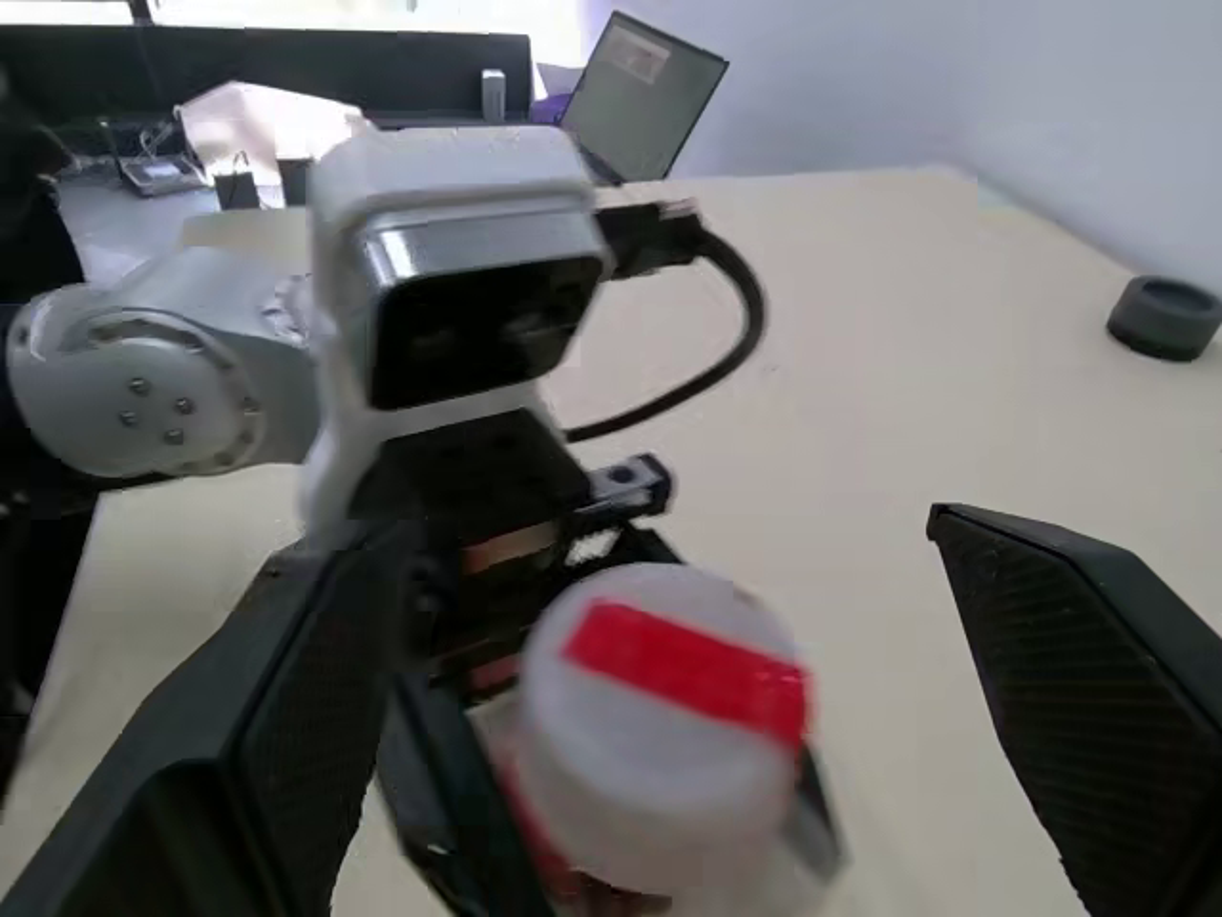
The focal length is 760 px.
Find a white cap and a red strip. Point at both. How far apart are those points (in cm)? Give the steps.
White cap: pixel (659, 797), depth ≈ 9.1 cm
Red strip: pixel (728, 682), depth ≈ 9.9 cm
Difference across the image ≈ 1.5 cm
Depth difference = 9.9 - 9.1 = 0.8 cm
Straight-line distance = √(difference across the image² + depth difference²) = √(1.5² + 0.8²) = 1.7 cm
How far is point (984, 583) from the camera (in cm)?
9.0
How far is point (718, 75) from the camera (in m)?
0.856
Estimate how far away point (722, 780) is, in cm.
9.3
